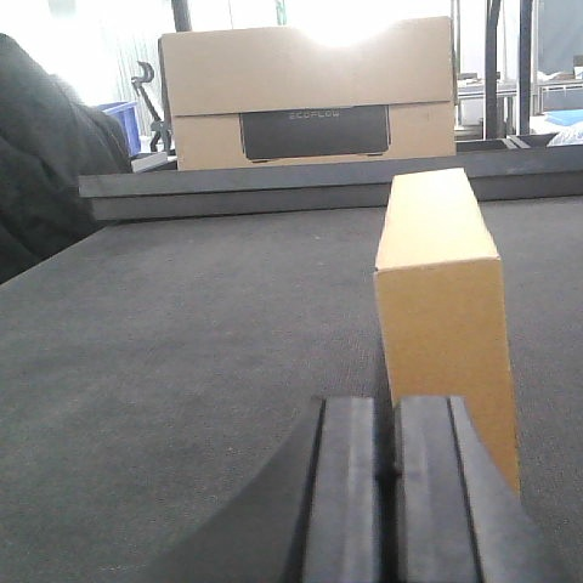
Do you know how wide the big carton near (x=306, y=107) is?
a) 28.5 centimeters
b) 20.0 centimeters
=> b
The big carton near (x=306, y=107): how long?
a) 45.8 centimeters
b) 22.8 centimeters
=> a
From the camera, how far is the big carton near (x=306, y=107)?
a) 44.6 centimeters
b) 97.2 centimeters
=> b
